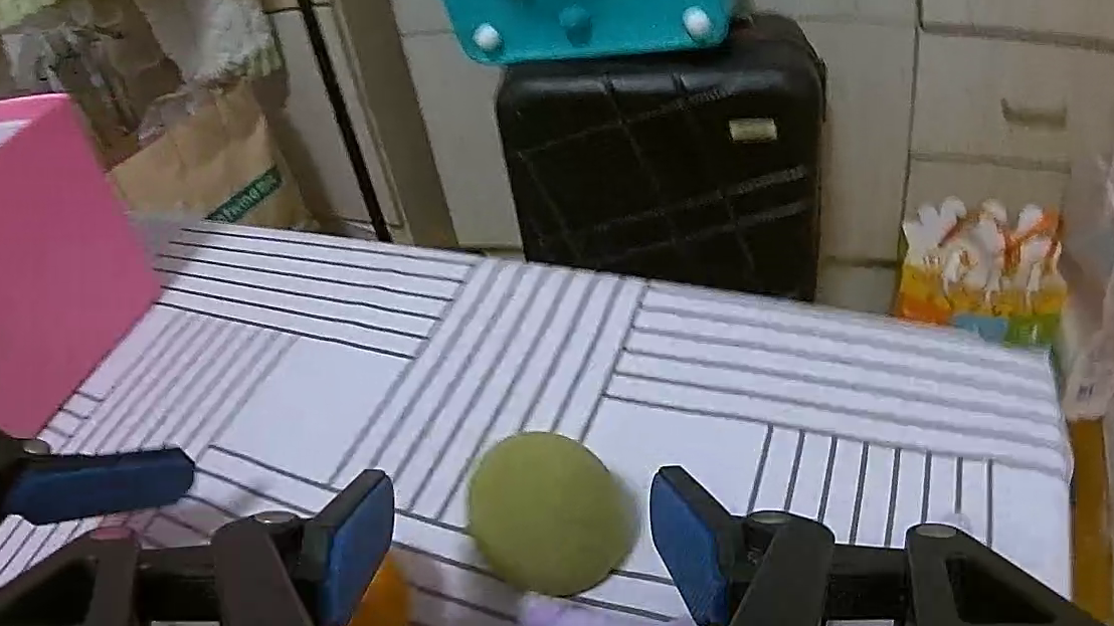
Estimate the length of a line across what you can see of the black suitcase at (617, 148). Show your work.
True span: about 33.1 cm
Opposite edges: (503, 143), (818, 158)
Span in the image = sqrt((818 - 503)^2 + (158 - 143)^2) = 315 px
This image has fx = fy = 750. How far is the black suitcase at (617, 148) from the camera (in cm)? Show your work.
Distance from the camera = focal length * true span / span in the image = 750 * 33.1 / 315 = 78.8 cm
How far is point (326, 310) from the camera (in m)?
0.290
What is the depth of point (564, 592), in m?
0.176
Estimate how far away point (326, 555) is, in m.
0.104
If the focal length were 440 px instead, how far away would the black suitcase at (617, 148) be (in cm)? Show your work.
Distance from the camera = focal length * true span / span in the image = 440 * 33.1 / 315 = 46.2 cm
